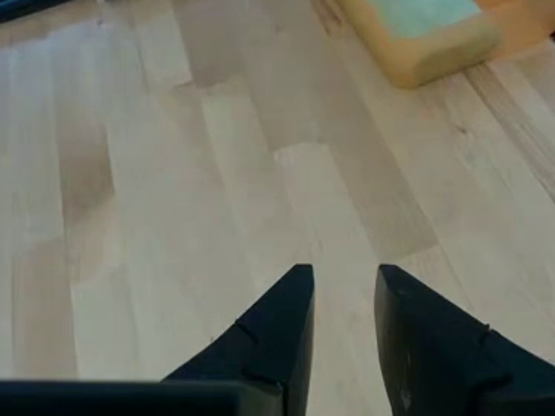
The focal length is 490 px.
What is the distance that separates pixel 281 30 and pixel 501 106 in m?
0.228

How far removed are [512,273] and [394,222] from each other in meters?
0.092

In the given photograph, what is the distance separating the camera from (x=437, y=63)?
40.8 cm

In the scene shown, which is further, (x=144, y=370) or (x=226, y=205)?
(x=226, y=205)

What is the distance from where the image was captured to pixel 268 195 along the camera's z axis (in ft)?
1.318

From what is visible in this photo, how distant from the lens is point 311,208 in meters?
0.389

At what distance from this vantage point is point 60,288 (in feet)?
1.285

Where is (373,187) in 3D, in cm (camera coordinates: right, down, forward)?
(7.8, -1.6, 38.9)

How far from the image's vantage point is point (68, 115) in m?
0.483

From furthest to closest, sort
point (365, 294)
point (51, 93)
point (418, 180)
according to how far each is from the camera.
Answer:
1. point (51, 93)
2. point (418, 180)
3. point (365, 294)

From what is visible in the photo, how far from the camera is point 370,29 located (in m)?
0.428

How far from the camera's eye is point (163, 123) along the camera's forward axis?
1.500ft

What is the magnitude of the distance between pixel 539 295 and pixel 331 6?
0.343m

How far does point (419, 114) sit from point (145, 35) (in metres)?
0.303

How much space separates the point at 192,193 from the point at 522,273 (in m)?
0.265

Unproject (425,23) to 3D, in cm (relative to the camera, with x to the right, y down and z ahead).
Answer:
(12.5, -15.6, 40.0)

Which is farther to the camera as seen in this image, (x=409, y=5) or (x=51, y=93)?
(x=51, y=93)

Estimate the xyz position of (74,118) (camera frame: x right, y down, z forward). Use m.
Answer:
(-0.197, -0.087, 0.479)

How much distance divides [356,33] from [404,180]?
175mm

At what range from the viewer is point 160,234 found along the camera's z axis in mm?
400

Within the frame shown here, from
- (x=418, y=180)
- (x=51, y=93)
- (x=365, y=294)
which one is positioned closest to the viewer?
(x=365, y=294)

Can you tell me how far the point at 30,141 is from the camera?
18.65 inches
